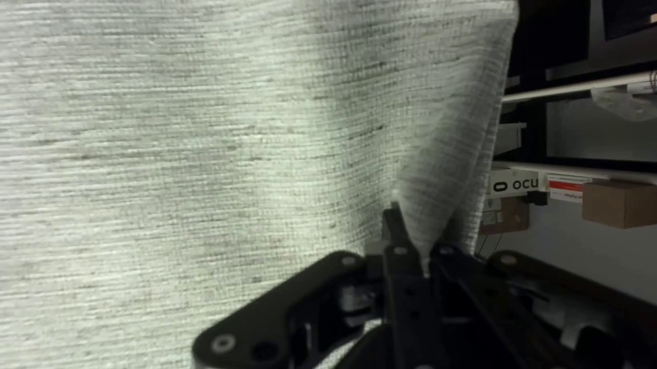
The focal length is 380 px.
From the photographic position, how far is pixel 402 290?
0.10m

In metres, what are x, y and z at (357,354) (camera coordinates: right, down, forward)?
(0.006, 0.039, 0.086)

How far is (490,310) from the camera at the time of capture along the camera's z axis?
9.0cm

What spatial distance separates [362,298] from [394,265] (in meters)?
0.02

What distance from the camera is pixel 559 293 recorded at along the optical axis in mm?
105

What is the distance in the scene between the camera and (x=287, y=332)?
93mm

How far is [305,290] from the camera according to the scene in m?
0.11

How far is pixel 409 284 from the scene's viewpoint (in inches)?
3.99

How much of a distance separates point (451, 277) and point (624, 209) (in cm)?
153.4

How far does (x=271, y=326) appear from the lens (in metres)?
0.09

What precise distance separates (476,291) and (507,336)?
1.8 centimetres

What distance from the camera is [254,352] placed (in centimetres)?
8.7

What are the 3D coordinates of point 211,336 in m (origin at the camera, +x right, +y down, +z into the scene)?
(-0.028, 0.036, 0.089)

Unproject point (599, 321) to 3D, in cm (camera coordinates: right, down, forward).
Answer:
(6.9, 3.5, 9.8)

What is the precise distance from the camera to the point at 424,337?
0.08 metres
